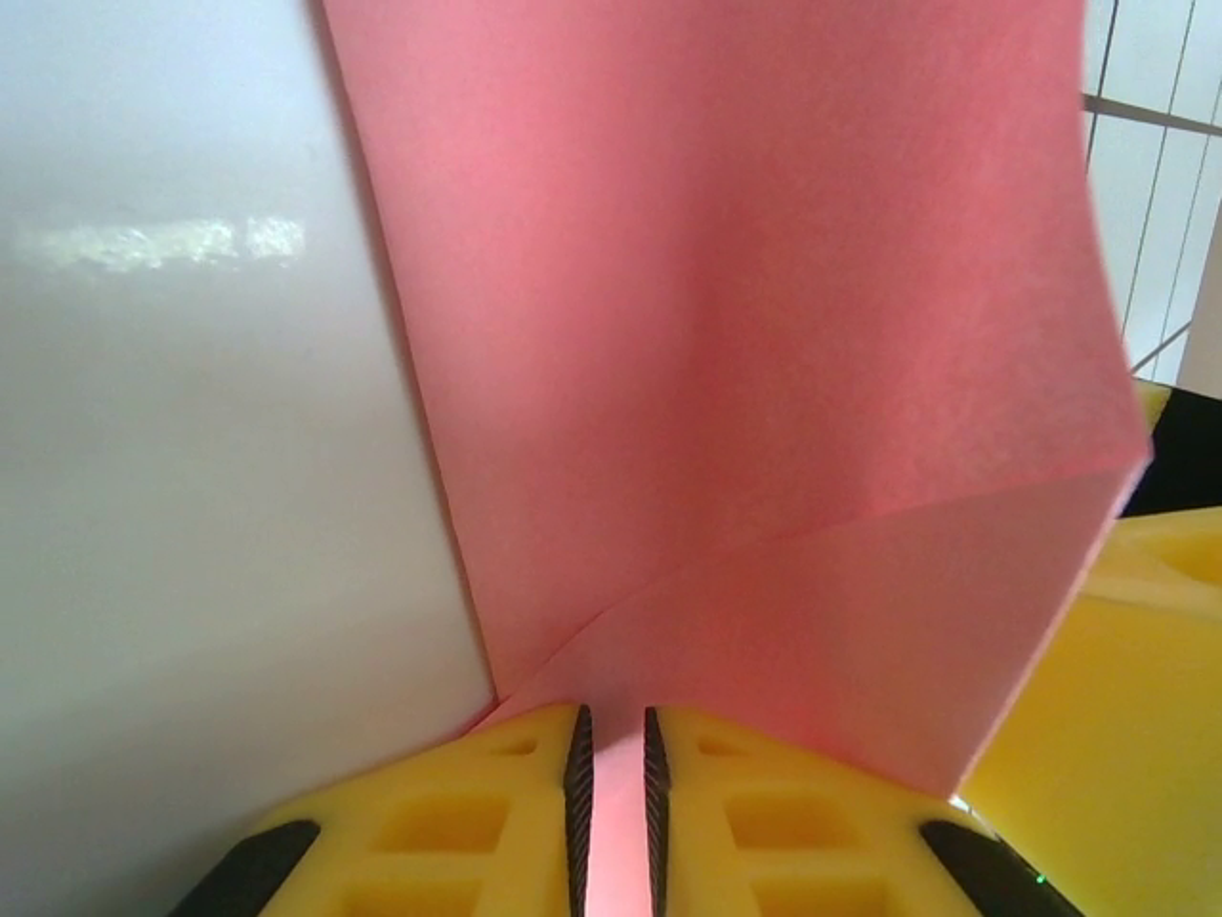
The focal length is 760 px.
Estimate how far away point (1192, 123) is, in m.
0.304
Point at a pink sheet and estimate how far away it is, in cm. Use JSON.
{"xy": [812, 553], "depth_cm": 8.0}
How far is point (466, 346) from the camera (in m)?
0.071
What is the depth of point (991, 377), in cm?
6.7
